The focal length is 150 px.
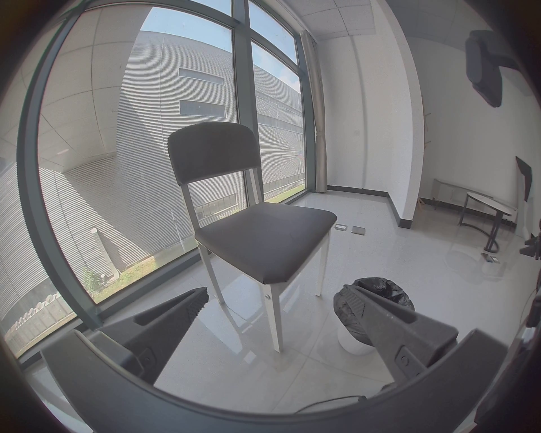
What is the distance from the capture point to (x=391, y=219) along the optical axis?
104.3cm

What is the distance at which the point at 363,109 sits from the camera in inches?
67.37

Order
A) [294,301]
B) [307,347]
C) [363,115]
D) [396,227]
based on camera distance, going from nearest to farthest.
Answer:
[307,347] < [294,301] < [396,227] < [363,115]

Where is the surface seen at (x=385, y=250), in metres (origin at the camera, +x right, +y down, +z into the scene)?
(0.733, 0.209, 0.760)

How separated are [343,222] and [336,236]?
0.628 feet

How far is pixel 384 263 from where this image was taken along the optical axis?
26.70 inches

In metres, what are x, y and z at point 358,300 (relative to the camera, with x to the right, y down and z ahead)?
(0.053, 0.049, 0.071)

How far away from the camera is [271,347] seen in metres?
0.411

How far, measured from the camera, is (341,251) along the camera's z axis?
0.795 metres

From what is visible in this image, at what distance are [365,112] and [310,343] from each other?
2820 millimetres

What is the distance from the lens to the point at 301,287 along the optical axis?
0.619 meters

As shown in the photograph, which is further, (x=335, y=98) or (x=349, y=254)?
(x=335, y=98)

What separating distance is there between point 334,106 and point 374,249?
2.349m

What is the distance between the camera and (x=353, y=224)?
1008 mm

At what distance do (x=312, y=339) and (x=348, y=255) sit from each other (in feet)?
1.643

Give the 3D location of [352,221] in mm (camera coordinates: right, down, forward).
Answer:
(646, 30, 1046)

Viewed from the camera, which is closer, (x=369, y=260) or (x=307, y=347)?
(x=307, y=347)

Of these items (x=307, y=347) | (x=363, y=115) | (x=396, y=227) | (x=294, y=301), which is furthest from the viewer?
(x=363, y=115)

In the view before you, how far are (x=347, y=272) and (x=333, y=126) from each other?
239.3 cm

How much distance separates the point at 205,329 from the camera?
18.04 inches

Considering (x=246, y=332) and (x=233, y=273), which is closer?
(x=246, y=332)

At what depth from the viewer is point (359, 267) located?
68.2 cm

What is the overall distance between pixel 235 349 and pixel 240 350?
0.058ft
